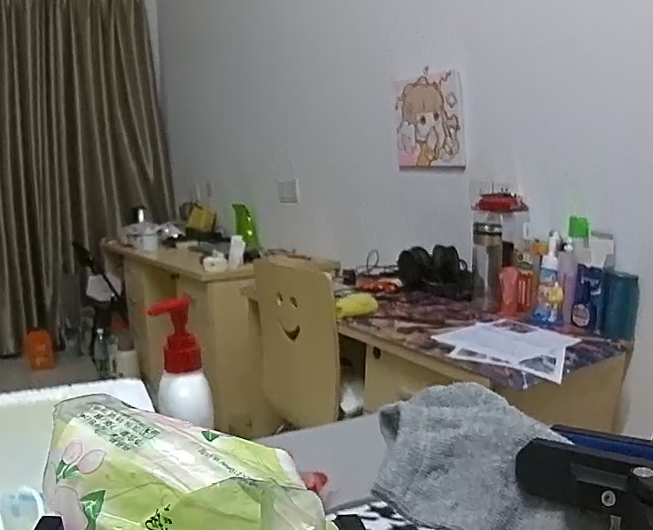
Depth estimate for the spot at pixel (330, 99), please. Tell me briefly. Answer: Somewhere near 2.13 m.
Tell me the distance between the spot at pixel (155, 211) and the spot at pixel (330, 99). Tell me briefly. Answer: Straight line: 2.09 m.
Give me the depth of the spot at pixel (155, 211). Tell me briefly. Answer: The spot at pixel (155, 211) sits about 3.79 m away.
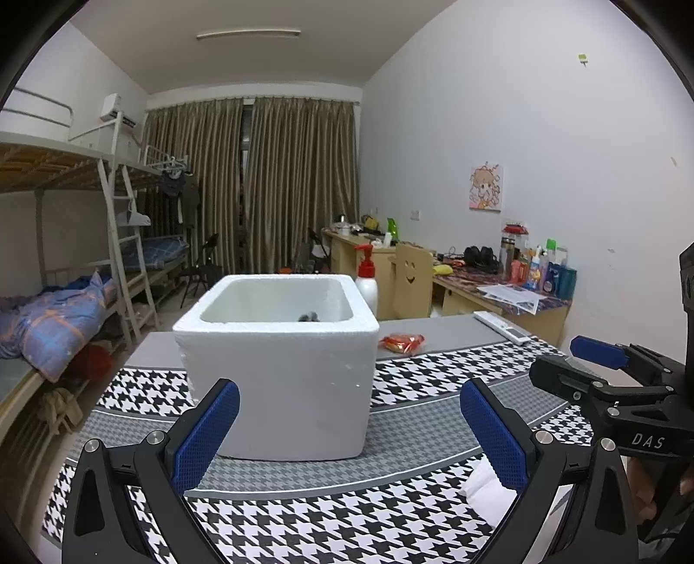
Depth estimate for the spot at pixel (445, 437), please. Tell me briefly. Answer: Somewhere near 0.29 m.
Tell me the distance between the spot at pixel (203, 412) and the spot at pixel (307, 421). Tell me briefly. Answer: Straight line: 0.17 m.
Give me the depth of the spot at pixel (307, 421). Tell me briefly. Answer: The spot at pixel (307, 421) sits about 0.23 m away.
